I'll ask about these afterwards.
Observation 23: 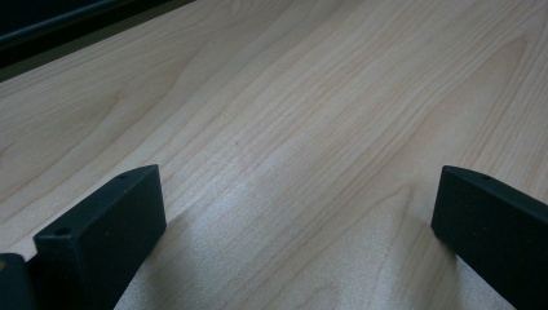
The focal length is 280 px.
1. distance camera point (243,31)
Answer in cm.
17.1
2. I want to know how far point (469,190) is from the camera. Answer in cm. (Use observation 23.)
7.2
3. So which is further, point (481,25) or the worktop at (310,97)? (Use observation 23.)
point (481,25)
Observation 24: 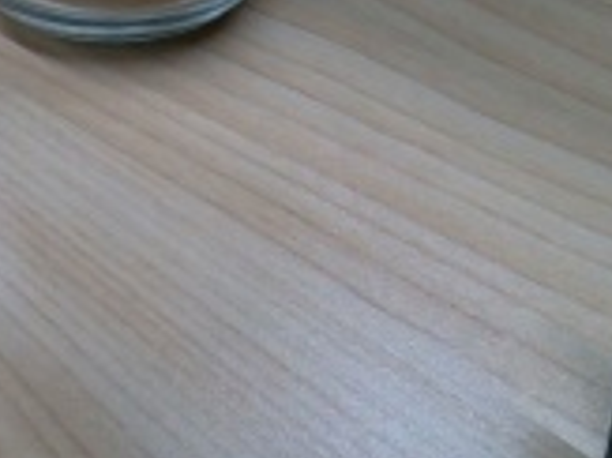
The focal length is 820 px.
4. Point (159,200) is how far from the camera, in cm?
14.6
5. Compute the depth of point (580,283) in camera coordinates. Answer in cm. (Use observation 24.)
14.9
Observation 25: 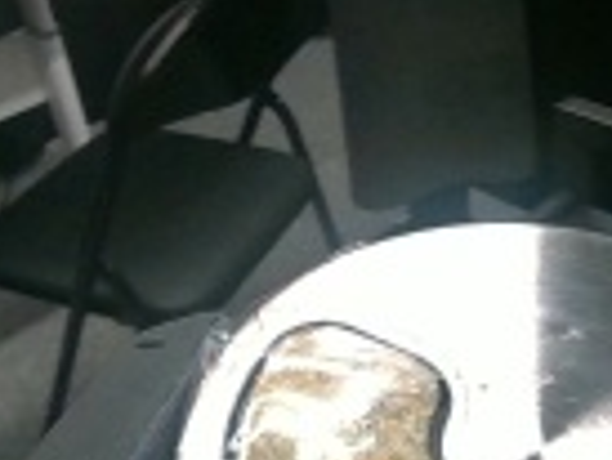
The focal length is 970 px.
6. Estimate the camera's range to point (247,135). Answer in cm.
154.2
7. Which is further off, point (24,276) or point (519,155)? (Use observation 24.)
point (519,155)
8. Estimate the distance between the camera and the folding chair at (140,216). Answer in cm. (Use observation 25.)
128.3
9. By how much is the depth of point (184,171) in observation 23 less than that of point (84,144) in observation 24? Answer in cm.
4.2
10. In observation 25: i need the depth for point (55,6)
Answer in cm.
226.2
